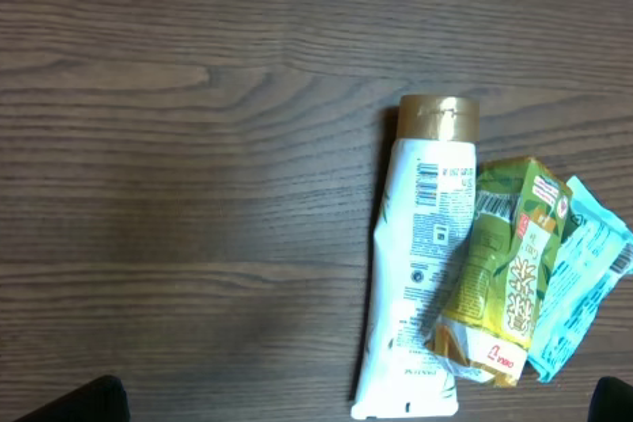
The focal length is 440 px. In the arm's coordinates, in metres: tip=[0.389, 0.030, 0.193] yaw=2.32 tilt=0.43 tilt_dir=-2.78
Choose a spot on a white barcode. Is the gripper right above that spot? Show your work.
White barcode: pixel (428, 170)
Going straight down, the gripper lands at: (296, 279)
Offset right in the image ≈ 0.074 m
Offset up in the image ≈ 0.069 m
Image right, in the arm's axes = (cos(yaw), sin(yaw)) = (cos(2.32), sin(2.32)) = (-0.681, 0.732)
Image up, in the arm's axes = (-sin(yaw), cos(yaw)) = (-0.732, -0.681)
Move = offset right · image right + offset up · image up = 0.074 · (-0.681, 0.732) + 0.069 · (-0.732, -0.681) = (-0.101, 0.007) m
New position = tip + move = (0.389, 0.030) + (-0.101, 0.007) = (0.288, 0.037) m
Length of the move = √((-0.101)² + 0.007²) = 0.101 m
Lined up (within 0.02 m)? 0.101 ≥ 0.02, so no
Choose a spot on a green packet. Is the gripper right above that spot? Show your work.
Green packet: pixel (486, 320)
Going straight down, the gripper lands at: (296, 279)
Offset right in the image ≈ 0.101 m
Offset up in the image ≈ -0.015 m
Image right, in the arm's axes = (cos(yaw), sin(yaw)) = (cos(2.32), sin(2.32)) = (-0.681, 0.732)
Image up, in the arm's axes = (-sin(yaw), cos(yaw)) = (-0.732, -0.681)
Move = offset right · image right + offset up · image up = 0.101 · (-0.681, 0.732) + (-0.015) · (-0.732, -0.681) = (-0.058, 0.084) m
New position = tip + move = (0.389, 0.030) + (-0.058, 0.084) = (0.331, 0.114) m
Length of the move = √((-0.058)² + 0.084²) = 0.102 m
Lined up (within 0.02 m)? 0.102 ≥ 0.02, so no
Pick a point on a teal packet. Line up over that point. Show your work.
Teal packet: pixel (603, 255)
Going straight down, the gripper lands at: (296, 279)
Offset right in the image ≈ 0.202 m
Offset up in the image ≈ 0.018 m
Image right, in the arm's axes = (cos(yaw), sin(yaw)) = (cos(2.32), sin(2.32)) = (-0.681, 0.732)
Image up, in the arm's axes = (-sin(yaw), cos(yaw)) = (-0.732, -0.681)
Move = offset right · image right + offset up · image up = 0.202 · (-0.681, 0.732) + 0.018 · (-0.732, -0.681) = (-0.151, 0.136) m
New position = tip + move = (0.389, 0.030) + (-0.151, 0.136) = (0.238, 0.166) m
Length of the move = √((-0.151)² + 0.136²) = 0.203 m
Already lined up (within 0.02 m)? 0.203 ≥ 0.02, so no
